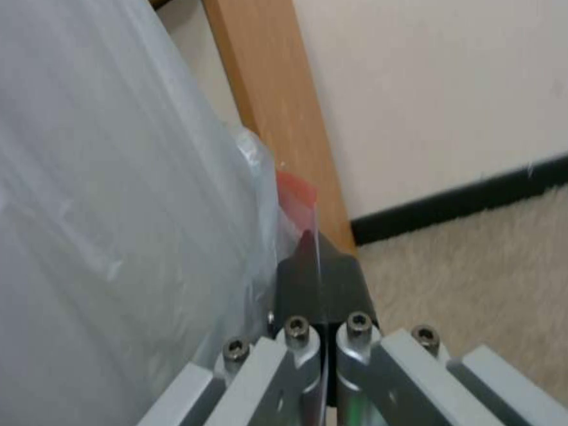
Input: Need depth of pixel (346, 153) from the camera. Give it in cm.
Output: It's roughly 63.0 cm from the lens.
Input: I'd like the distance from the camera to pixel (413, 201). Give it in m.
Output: Approximately 0.638 m.
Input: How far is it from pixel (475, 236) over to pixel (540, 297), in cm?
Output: My estimate is 14.7 cm.
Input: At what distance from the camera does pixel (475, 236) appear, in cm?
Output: It's about 57.9 cm away.
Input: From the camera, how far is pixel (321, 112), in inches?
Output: Its depth is about 24.0 in.
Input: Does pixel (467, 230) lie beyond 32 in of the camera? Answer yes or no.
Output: no
